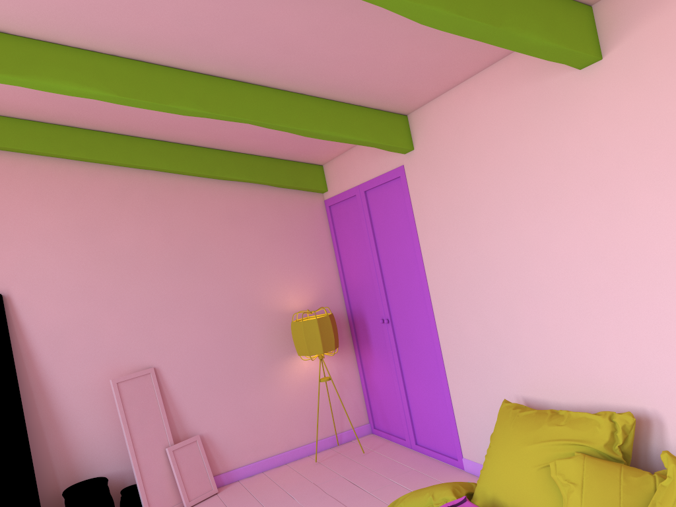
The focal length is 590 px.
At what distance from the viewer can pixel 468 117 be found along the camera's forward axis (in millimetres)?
4002

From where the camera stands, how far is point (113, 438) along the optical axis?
529cm

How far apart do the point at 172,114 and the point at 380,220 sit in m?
2.02

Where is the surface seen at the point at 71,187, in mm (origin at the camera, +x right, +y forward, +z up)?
(-2422, 5324, 665)

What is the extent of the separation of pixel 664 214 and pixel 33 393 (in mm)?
4964

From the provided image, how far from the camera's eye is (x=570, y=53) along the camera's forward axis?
116 inches

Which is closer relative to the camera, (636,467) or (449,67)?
(636,467)

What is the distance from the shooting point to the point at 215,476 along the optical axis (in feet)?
18.5

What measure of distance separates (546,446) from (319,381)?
114 inches

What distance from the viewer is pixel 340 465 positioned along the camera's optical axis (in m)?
5.54

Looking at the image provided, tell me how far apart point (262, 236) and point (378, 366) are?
178cm

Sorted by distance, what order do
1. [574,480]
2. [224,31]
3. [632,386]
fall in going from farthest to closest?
1. [224,31]
2. [632,386]
3. [574,480]

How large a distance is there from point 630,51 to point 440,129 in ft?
5.24

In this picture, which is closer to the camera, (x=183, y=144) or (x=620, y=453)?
(x=620, y=453)

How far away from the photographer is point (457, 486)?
3719 millimetres

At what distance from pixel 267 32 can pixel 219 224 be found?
108 inches

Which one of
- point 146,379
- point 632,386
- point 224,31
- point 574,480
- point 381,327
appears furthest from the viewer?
point 381,327

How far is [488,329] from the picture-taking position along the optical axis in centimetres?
423

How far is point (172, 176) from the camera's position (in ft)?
18.7

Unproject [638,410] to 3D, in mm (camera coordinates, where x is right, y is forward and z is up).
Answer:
(1638, 3188, -817)

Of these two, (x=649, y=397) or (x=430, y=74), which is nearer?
(x=649, y=397)

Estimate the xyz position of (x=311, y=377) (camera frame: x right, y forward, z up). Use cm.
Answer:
(-27, 612, -122)

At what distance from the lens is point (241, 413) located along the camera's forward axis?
19.0 ft
